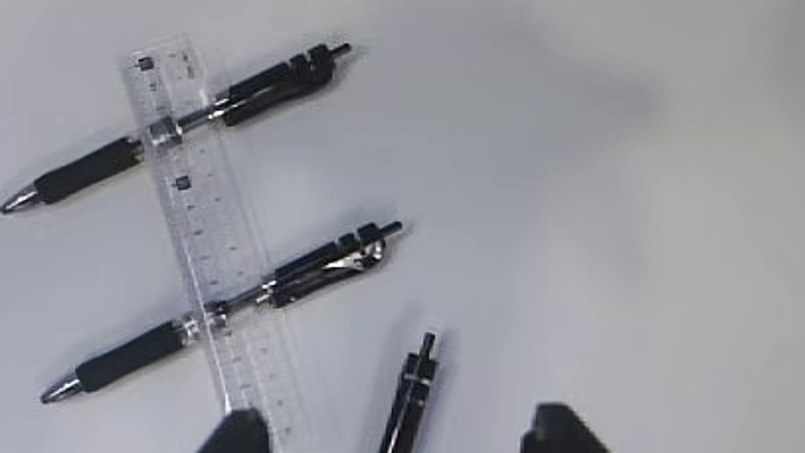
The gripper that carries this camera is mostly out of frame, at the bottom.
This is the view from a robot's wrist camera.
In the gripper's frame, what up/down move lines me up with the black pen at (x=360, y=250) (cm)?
8.5cm down

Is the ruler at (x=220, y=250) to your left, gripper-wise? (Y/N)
Y

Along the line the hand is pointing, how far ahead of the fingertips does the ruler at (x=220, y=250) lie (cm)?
about 24.0cm

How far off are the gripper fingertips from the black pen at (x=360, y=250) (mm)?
about 248mm

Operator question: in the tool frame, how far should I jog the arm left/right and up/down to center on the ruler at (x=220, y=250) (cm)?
6.2cm left, then 8.8cm down

